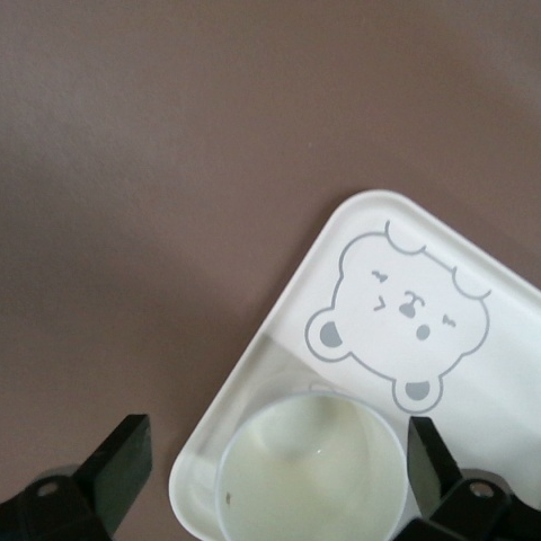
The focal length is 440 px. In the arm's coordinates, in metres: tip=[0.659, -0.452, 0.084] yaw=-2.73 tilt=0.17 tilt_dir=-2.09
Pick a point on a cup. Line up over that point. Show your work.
Cup: at (311, 468)
Spot straight below the gripper: (271, 399)
Offset right in the picture: about 0.022 m
Offset up in the picture: about -0.043 m
Picture right, in the arm's axes = (cos(yaw), sin(yaw)) = (cos(-2.73), sin(-2.73)) = (-0.916, -0.400)
Picture up, in the arm's axes = (-sin(yaw), cos(yaw)) = (0.400, -0.916)
Move = offset right * picture right + offset up * picture up = 0.022 * (-0.916, -0.400) + (-0.043) * (0.400, -0.916) = (-0.037, 0.031) m
New position = tip + move = (0.659, -0.452) + (-0.037, 0.031) = (0.622, -0.421) m
Distance to move = sqrt((-0.037)^2 + 0.031^2) = 0.048 m
Lined up before the move (within 0.02 m)? 0.048 >= 0.02, so no
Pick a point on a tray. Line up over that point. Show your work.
Tray: at (395, 309)
Spot straight below the gripper: (271, 399)
Offset right in the picture: about 0.073 m
Offset up in the picture: about 0.042 m
Picture right, in the arm's axes = (cos(yaw), sin(yaw)) = (cos(-2.73), sin(-2.73)) = (-0.916, -0.400)
Picture up, in the arm's axes = (-sin(yaw), cos(yaw)) = (0.400, -0.916)
Move = offset right * picture right + offset up * picture up = 0.073 * (-0.916, -0.400) + 0.042 * (0.400, -0.916) = (-0.050, -0.068) m
New position = tip + move = (0.659, -0.452) + (-0.050, -0.068) = (0.609, -0.520) m
Distance to move = sqrt((-0.050)^2 + (-0.068)^2) = 0.084 m
Lined up before the move (within 0.02 m)? 0.084 >= 0.02, so no
